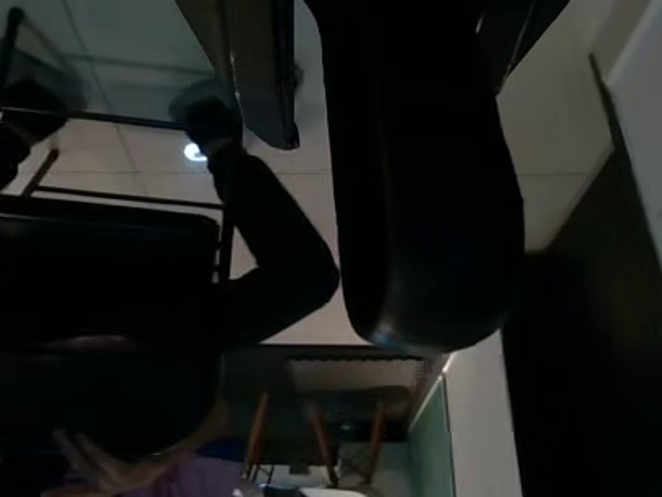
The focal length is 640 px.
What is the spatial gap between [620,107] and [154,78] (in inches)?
26.44

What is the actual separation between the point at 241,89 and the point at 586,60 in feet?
3.268

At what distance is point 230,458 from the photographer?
868mm

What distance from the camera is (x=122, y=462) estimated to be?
677mm

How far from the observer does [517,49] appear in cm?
7.8

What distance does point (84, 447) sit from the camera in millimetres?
670

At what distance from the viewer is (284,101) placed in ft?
0.276

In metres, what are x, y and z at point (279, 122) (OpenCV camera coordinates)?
(-0.007, -0.018, 0.089)

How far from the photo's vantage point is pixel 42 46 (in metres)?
0.898

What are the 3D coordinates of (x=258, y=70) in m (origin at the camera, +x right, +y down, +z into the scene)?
(-0.009, -0.022, 0.077)

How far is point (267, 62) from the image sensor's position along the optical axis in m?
0.076

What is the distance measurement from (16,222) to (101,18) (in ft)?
1.011

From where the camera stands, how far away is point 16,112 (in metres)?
0.876

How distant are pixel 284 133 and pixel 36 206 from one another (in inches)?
32.08

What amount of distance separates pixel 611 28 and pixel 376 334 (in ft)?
3.097

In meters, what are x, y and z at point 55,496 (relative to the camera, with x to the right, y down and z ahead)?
(-0.272, 0.244, 0.627)

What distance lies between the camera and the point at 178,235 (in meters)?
0.846

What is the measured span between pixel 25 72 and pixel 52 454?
0.553 m
